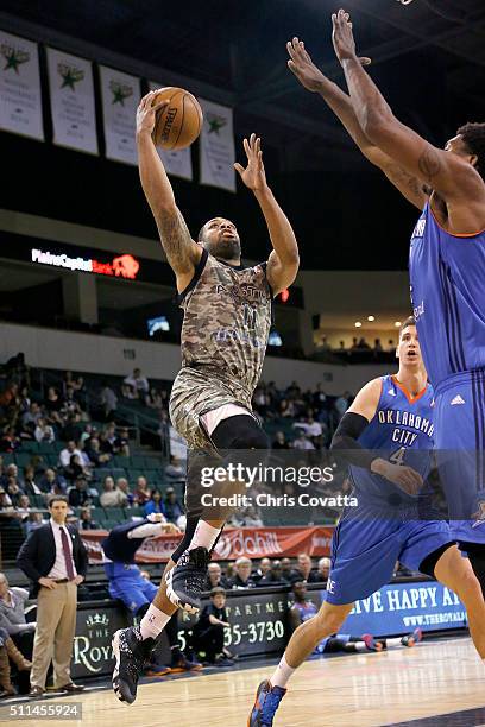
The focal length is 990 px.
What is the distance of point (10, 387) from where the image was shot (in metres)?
21.7

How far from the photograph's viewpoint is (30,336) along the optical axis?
26.2m

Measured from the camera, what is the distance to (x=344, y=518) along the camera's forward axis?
5891 mm

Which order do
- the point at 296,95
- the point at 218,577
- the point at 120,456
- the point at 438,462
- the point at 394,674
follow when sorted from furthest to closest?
the point at 296,95
the point at 120,456
the point at 218,577
the point at 394,674
the point at 438,462

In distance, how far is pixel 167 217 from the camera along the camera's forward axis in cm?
515

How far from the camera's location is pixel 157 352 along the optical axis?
2897cm

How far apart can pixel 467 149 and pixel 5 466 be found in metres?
16.3

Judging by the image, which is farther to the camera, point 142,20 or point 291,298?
point 291,298

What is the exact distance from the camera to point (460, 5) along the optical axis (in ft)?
73.7

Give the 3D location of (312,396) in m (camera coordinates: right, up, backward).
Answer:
(2.16, -1.02, -30.75)

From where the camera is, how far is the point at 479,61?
1033 inches

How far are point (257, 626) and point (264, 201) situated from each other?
30.3ft

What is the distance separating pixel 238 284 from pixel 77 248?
67.7 feet

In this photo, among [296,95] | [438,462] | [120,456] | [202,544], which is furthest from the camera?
[296,95]

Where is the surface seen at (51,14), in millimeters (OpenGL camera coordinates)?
(-4552, 8324, -23609)

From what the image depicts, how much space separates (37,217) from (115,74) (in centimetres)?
780

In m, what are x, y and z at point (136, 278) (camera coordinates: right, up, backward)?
(-2.98, 2.38, -27.72)

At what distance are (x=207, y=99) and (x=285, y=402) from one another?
8.92 metres

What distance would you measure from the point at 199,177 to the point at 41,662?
14008mm

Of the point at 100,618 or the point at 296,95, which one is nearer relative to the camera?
the point at 100,618

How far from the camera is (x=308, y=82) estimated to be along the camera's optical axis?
453 centimetres

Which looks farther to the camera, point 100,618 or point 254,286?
point 100,618

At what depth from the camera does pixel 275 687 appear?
561cm
